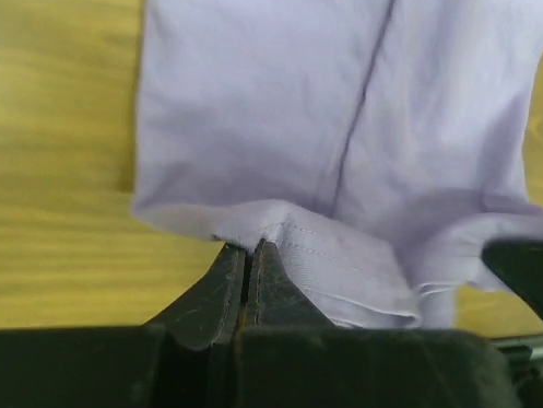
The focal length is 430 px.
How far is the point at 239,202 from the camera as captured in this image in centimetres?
22.1

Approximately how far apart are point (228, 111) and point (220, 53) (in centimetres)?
2.6

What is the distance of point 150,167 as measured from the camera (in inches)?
7.78

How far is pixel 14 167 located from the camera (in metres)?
0.18

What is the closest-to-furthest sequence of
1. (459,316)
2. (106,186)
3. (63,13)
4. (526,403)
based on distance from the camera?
(63,13), (106,186), (459,316), (526,403)

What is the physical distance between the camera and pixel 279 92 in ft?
0.68

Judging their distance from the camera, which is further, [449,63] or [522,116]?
[522,116]

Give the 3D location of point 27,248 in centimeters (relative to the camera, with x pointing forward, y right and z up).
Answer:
(19.4, -11.2, -2.0)

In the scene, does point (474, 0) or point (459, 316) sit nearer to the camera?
point (474, 0)

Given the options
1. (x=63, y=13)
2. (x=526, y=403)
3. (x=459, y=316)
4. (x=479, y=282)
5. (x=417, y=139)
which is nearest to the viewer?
(x=63, y=13)

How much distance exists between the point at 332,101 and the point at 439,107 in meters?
0.07

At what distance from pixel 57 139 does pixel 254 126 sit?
8.8 centimetres

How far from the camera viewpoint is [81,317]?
219mm

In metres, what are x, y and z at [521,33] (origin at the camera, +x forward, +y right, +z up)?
(0.243, 0.143, 0.098)

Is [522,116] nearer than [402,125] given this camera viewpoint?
No

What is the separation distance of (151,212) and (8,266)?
68mm

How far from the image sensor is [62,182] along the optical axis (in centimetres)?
18.7

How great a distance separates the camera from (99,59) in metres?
0.17

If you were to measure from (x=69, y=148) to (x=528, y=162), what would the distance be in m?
0.29

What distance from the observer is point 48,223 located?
0.19 meters

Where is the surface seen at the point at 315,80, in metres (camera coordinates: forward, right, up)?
(0.212, 0.022, 0.061)

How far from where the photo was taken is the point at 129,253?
0.21 metres

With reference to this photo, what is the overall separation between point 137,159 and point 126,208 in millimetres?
25
